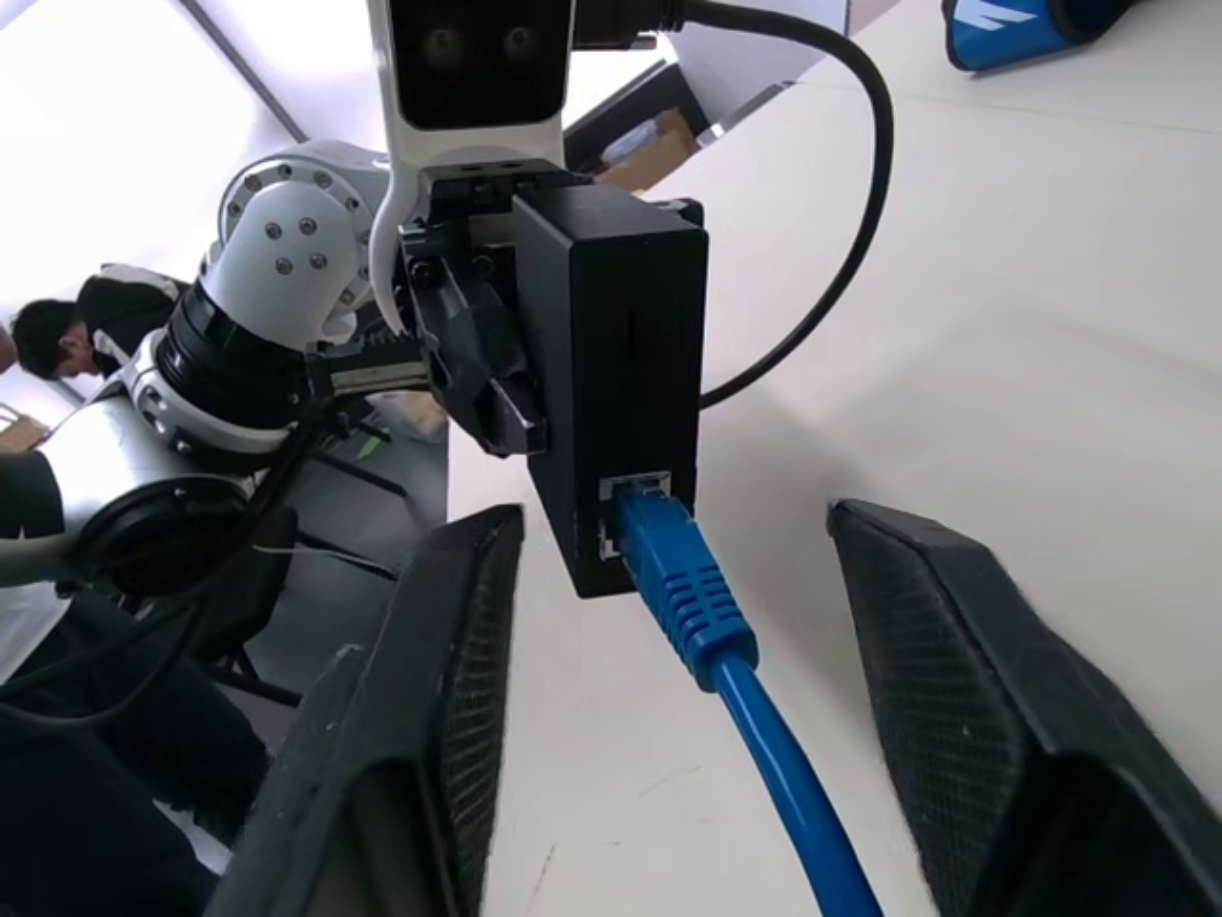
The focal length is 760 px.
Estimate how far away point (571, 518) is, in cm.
14.1
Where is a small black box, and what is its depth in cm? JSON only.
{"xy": [613, 268], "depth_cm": 11.9}
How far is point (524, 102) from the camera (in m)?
0.18
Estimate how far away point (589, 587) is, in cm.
14.6
